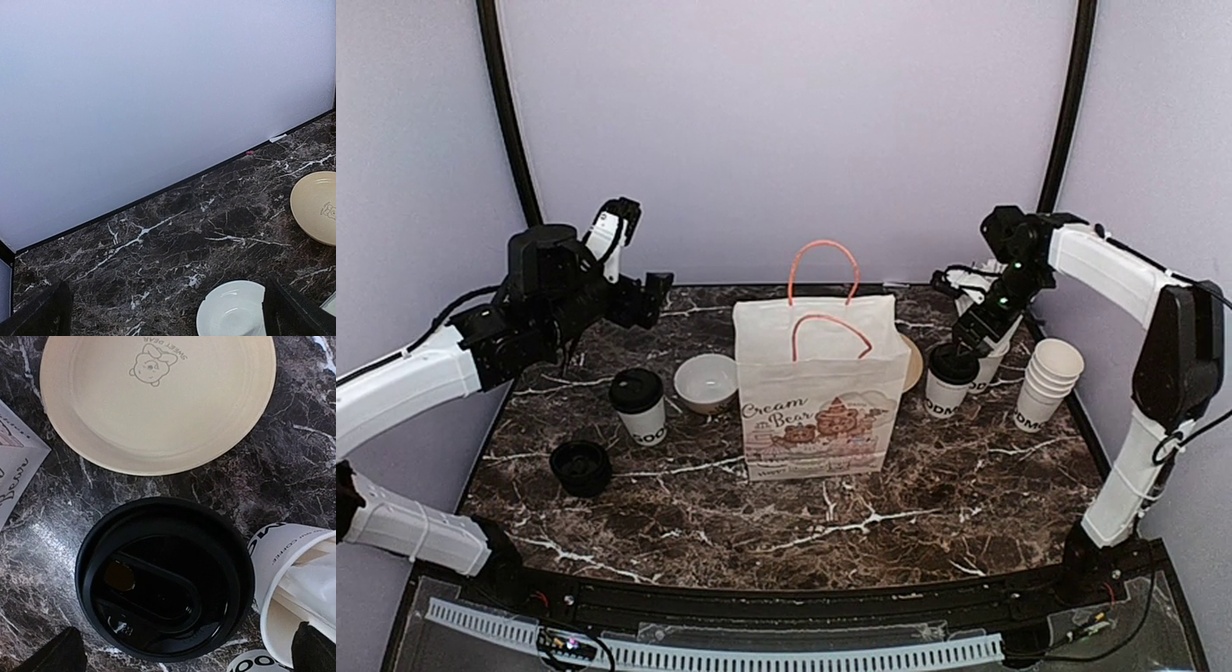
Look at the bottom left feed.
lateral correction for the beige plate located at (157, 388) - 28 mm left
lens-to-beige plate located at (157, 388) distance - 215 mm
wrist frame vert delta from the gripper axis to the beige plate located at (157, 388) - 86 mm up
